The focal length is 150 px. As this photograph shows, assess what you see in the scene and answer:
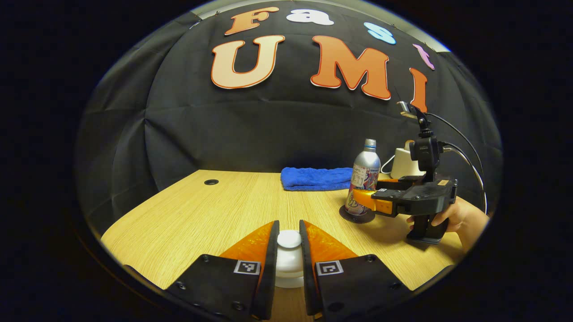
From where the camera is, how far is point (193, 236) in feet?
0.689

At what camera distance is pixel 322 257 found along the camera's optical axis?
0.262 feet

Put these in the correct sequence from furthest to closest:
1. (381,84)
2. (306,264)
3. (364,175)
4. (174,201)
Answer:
(381,84) > (174,201) > (364,175) > (306,264)

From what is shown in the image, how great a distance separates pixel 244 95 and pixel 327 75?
0.338 m

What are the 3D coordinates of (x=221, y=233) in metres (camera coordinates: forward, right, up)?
(0.243, -0.137, -0.163)

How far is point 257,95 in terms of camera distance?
1.594ft

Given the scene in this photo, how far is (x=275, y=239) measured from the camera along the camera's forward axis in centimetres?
10.7

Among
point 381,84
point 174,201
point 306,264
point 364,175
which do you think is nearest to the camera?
point 306,264

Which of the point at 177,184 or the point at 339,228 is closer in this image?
the point at 339,228

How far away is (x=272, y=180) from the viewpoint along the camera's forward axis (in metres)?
0.566

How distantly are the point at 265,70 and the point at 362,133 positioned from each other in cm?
49.8

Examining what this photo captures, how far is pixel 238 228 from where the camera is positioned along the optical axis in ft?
0.875

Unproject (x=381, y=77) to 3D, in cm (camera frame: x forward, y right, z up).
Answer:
(41.0, 41.2, 43.4)

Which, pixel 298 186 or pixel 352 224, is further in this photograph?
pixel 298 186

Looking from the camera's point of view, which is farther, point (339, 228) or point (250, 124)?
point (250, 124)

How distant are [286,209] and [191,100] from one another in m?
0.623

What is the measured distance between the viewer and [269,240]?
0.102 meters

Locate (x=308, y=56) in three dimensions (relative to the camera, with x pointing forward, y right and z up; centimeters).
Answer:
(41.4, 8.4, 49.1)

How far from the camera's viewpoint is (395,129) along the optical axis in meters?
0.506

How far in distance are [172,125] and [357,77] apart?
32.79 inches

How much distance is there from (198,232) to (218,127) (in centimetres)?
46.2

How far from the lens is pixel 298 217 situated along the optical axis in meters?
0.326

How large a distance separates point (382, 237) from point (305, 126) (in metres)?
0.493
